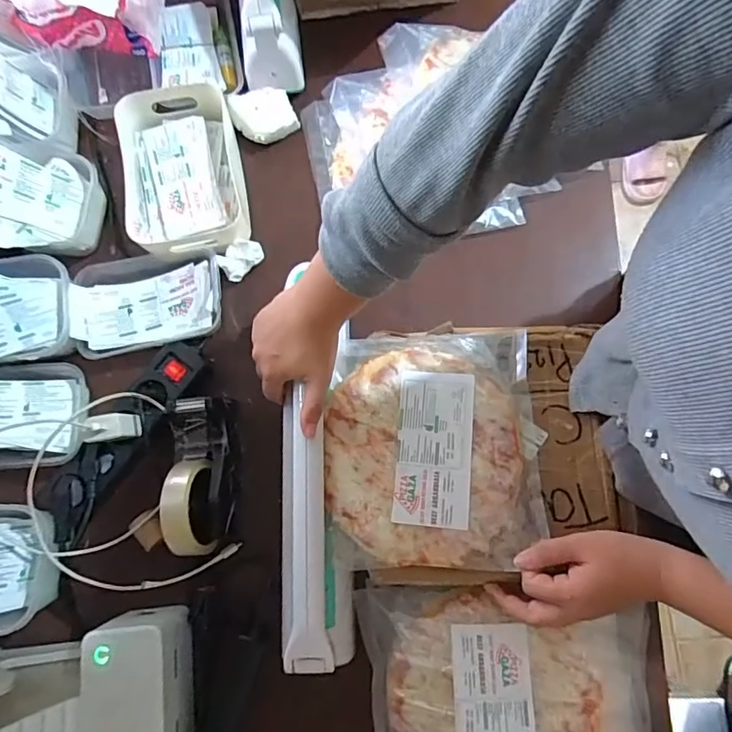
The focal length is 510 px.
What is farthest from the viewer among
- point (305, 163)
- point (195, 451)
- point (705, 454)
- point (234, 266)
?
point (305, 163)

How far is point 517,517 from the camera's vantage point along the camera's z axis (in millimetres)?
473

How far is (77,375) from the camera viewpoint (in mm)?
600

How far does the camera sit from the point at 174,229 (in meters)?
0.639

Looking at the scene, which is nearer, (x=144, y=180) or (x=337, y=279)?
(x=337, y=279)

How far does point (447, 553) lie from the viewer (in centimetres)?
46.3

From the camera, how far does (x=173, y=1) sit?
0.714 metres

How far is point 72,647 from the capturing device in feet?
1.753

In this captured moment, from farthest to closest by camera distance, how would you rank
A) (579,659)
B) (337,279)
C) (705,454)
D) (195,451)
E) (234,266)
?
(234,266), (195,451), (579,659), (337,279), (705,454)

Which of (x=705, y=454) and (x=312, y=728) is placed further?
(x=312, y=728)

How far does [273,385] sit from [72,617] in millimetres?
353

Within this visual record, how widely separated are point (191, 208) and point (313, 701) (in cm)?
61.4

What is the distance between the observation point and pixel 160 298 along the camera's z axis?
2.030 feet

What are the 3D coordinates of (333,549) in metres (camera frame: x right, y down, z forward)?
(-0.032, 0.177, 0.489)

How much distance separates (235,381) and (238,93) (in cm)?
38.5

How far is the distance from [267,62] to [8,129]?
0.321 metres

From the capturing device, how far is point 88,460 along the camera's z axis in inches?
21.94

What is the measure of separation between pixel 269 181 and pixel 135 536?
0.485 m

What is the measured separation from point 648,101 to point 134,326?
57.4 centimetres

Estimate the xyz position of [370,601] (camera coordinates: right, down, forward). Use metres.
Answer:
(0.005, 0.242, 0.522)

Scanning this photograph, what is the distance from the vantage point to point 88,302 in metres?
0.609

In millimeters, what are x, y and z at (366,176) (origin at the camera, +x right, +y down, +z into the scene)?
(0, -131, 349)

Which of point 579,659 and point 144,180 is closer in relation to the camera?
point 579,659
